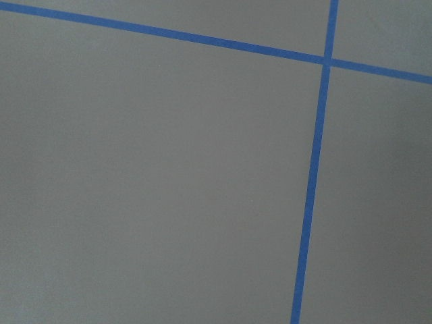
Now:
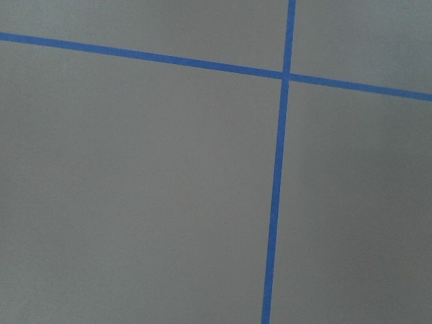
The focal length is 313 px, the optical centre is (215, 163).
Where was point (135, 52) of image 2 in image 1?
[168, 30]
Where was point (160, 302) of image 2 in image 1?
[187, 293]
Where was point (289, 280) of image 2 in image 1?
[322, 278]
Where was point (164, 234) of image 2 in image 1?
[192, 224]
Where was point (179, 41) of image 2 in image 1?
[214, 20]
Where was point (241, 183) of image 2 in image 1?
[275, 174]
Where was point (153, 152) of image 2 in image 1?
[184, 137]
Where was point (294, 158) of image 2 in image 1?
[332, 150]
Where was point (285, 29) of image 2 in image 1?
[329, 10]
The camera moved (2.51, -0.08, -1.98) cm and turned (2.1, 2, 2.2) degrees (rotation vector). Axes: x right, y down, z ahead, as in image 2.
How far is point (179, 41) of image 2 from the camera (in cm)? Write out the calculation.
Match in image 1: (214, 20)
Lens distortion: small
Without the rotation = (214, 20) rotated by (-2.1, -2, -2.2) degrees = (198, 34)
Parallax in x = 198 - 179 = 19 px
Pixels from centre = 198 - 215 = -17 px
Depth = (focal length · move right - pixels from centre · move ahead) / parallax = (313 · 2.51 - (-17) · (-1.98)) / 19 = (785.63 - 33.66) / 19 = 751.97 / 19 = 39.6 cm
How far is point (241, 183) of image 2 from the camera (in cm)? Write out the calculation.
Match in image 1: (275, 174)
Lens distortion: small
Without the rotation = (275, 174) rotated by (-2.1, -2, -2.2) degrees = (264, 183)
Parallax in x = 264 - 241 = 23 px
Pixels from centre = 264 - 215 = 49 px
Depth = (focal length · move right - pixels from centre · move ahead) / parallax = (313 · 2.51 - 49 · (-1.98)) / 23 = (785.63 - (-97.02)) / 23 = 882.65 / 23 = 38.4 cm
